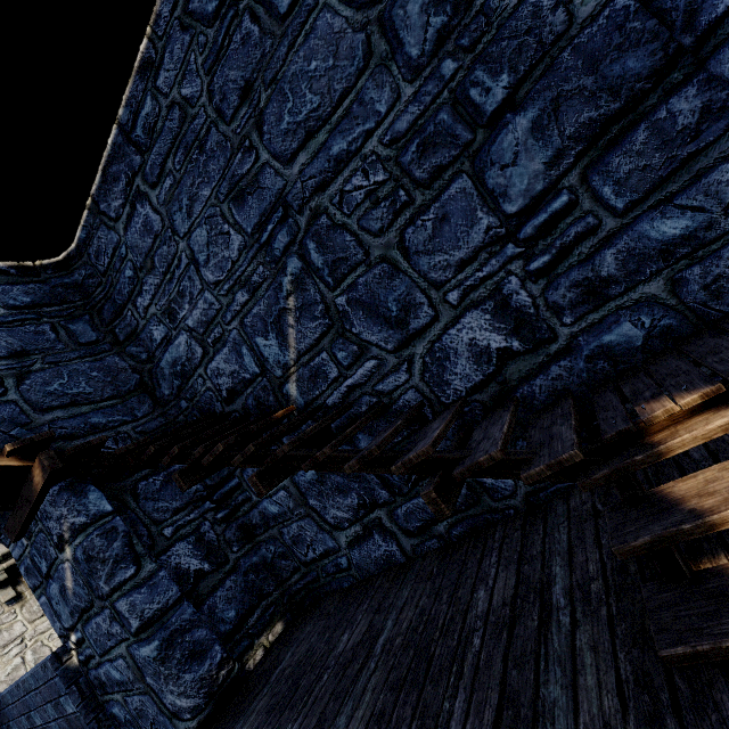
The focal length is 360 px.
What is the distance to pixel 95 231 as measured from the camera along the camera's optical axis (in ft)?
16.3

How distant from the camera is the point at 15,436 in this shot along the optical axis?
12.4 feet

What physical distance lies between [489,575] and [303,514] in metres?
2.38

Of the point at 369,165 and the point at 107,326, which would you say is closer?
the point at 369,165

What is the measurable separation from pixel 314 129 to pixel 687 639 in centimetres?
390

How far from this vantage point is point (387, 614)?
3.12 m

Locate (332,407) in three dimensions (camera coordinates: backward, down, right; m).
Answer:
(-3.79, 0.44, -0.34)

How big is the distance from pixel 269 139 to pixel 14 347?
3.90 meters

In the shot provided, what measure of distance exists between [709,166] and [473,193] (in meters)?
1.34

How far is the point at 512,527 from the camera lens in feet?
9.84

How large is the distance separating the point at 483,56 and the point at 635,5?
841mm

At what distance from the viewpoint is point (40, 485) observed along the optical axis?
3.26 meters

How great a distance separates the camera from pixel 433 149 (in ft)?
9.11

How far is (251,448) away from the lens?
3.00 meters

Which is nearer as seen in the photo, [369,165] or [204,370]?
[369,165]

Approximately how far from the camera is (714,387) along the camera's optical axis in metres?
1.64

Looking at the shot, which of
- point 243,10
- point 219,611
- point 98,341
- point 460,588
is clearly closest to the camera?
point 460,588

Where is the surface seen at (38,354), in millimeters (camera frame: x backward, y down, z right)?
(-4461, -118, -3994)

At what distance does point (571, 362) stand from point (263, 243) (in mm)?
3006

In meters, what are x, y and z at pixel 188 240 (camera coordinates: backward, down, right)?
(-4.19, -1.42, -2.02)

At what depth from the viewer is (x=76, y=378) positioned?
181 inches

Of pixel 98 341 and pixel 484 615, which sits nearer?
pixel 484 615

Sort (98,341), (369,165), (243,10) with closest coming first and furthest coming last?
(369,165) → (243,10) → (98,341)
